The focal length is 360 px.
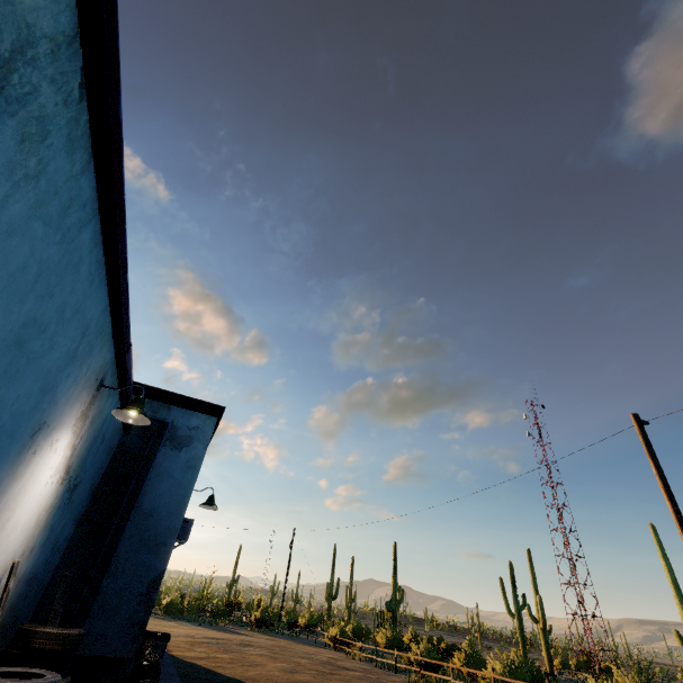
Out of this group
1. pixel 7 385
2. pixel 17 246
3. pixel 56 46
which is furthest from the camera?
pixel 7 385

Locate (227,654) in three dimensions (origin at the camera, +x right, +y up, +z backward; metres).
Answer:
(-4.62, -12.69, -14.74)

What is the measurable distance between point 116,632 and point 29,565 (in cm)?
217

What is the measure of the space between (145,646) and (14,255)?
8.82m

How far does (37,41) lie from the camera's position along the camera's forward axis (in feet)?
5.68

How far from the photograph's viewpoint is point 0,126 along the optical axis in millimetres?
1703

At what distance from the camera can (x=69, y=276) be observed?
2836mm

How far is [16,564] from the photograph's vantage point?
3.72 m

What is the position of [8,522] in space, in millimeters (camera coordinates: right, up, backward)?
(-3116, -1691, -3386)

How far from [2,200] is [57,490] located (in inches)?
158

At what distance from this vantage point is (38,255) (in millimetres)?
2359

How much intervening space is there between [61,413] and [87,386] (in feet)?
1.66

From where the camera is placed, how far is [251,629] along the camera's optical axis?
3162 centimetres

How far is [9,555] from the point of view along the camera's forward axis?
12.1 ft

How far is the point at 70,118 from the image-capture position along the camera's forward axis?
2170mm

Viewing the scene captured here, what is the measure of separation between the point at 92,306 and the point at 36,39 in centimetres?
229

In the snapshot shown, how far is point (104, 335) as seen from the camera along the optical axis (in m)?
4.07

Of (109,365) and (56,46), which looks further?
(109,365)

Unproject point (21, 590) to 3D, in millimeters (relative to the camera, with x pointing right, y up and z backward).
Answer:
(-3947, -3065, -4477)

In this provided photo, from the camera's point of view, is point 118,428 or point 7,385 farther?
point 118,428

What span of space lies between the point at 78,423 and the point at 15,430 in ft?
5.00

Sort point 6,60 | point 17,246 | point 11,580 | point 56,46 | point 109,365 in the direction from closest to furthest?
1. point 6,60
2. point 56,46
3. point 17,246
4. point 11,580
5. point 109,365
